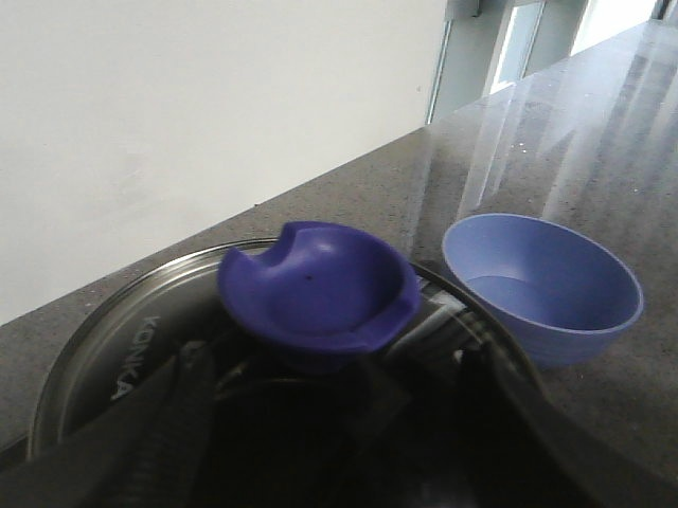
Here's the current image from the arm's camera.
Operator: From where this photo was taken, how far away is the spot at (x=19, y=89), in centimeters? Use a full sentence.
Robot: In camera coordinates, the spot at (x=19, y=89) has a depth of 32 centimeters.
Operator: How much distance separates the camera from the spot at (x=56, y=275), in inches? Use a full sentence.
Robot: The depth of the spot at (x=56, y=275) is 16 inches.
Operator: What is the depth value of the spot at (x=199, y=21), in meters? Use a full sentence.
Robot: The z-distance from the camera to the spot at (x=199, y=21) is 0.40 meters.
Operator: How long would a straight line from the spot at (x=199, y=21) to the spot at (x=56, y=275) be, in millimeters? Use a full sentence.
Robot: Measured point to point, the spot at (x=199, y=21) and the spot at (x=56, y=275) are 219 millimeters apart.
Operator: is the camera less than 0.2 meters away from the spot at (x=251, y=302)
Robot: Yes.
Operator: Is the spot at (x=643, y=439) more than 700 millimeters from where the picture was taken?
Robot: No.
